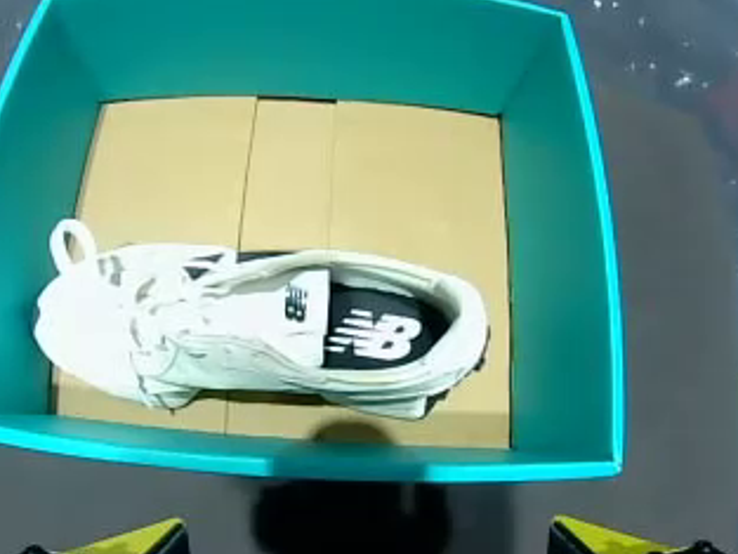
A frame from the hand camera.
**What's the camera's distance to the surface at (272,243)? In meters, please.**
About 0.370 m.

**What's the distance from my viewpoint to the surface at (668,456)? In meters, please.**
About 0.365 m.

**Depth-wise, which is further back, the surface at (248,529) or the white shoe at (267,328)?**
The surface at (248,529).

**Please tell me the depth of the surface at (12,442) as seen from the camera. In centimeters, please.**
About 18.7 cm.

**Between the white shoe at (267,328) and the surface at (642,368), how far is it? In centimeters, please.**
About 32.2 cm.

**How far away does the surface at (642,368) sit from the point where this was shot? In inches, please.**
About 15.1 in.

